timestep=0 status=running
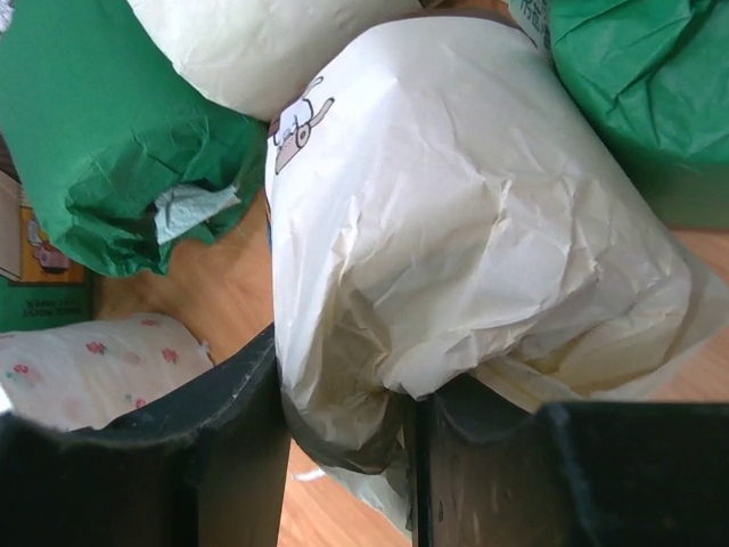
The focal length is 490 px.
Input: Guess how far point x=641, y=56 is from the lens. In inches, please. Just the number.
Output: 3.8
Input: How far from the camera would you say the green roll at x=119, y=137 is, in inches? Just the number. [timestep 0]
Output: 7.6
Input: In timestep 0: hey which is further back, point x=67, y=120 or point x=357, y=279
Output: point x=67, y=120
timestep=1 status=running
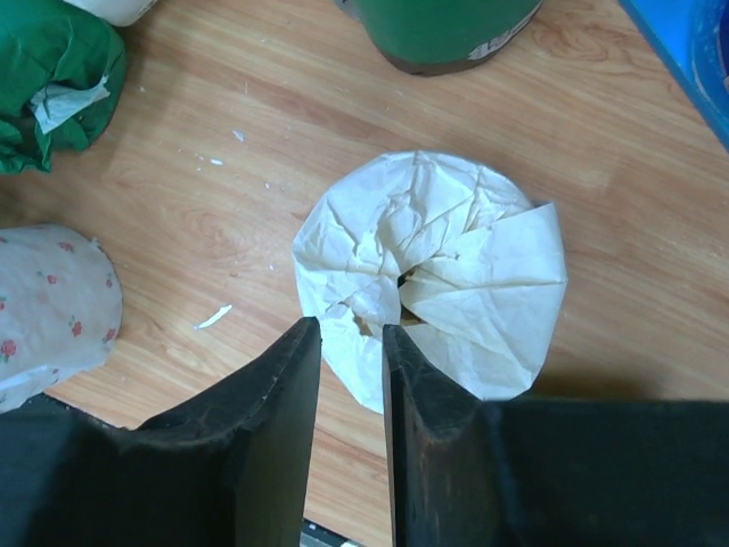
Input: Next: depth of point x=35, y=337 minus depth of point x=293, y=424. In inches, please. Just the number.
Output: 6.2
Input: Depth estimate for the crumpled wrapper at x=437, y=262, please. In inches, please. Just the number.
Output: 8.0
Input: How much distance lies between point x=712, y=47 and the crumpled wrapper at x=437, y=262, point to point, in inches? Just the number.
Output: 7.5
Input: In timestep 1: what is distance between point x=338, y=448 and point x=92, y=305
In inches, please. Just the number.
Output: 7.5
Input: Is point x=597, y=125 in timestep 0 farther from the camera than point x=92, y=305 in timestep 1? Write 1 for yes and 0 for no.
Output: 0
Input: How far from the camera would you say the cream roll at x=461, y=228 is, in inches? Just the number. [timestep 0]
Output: 3.6
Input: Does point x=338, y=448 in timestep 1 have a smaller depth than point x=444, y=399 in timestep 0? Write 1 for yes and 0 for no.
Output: 0
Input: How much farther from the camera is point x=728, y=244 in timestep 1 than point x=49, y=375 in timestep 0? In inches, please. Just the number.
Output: 2.9
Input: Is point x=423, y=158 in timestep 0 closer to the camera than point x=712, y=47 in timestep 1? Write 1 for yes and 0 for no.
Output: 1
